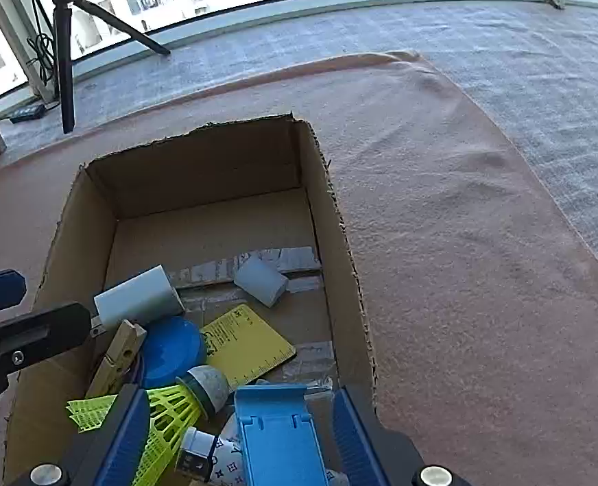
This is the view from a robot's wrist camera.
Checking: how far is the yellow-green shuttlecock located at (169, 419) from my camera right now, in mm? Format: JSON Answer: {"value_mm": 182}
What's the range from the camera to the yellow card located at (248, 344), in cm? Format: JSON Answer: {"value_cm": 23.9}
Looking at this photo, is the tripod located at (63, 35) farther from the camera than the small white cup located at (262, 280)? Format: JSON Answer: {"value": true}
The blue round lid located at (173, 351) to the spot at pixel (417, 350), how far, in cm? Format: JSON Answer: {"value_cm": 14.0}
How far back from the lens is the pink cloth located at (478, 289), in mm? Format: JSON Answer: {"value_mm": 253}
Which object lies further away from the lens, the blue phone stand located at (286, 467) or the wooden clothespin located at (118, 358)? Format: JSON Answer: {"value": "wooden clothespin"}
